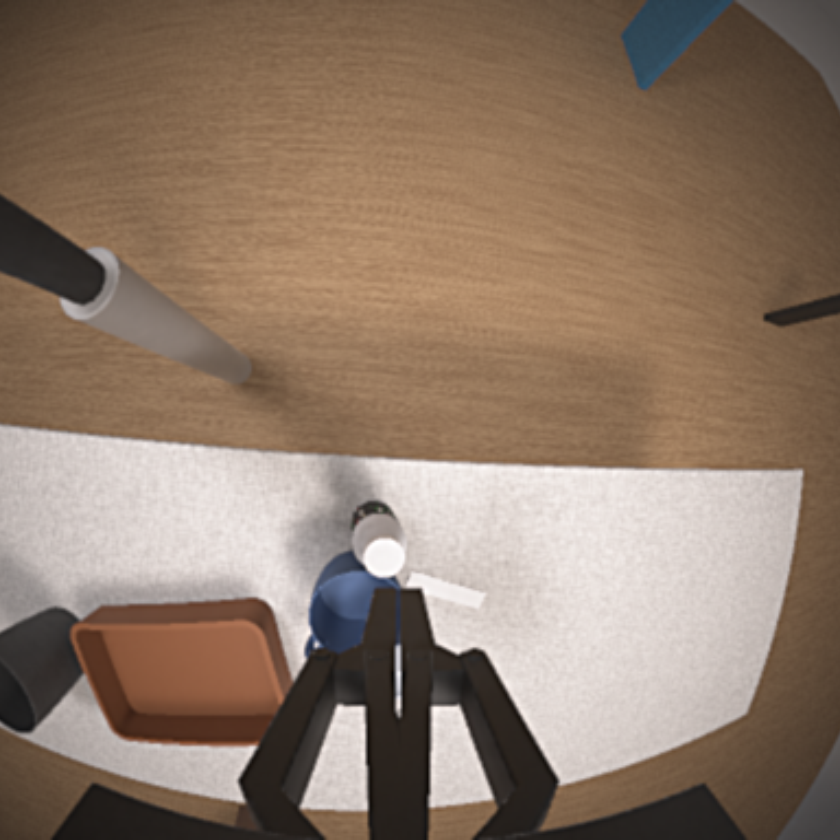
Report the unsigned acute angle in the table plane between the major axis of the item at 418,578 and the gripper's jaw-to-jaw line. 21°.
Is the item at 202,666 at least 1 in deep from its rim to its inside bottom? Yep.
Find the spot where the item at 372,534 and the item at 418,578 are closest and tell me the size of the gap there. 2 in.
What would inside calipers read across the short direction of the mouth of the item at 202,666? 6 in.
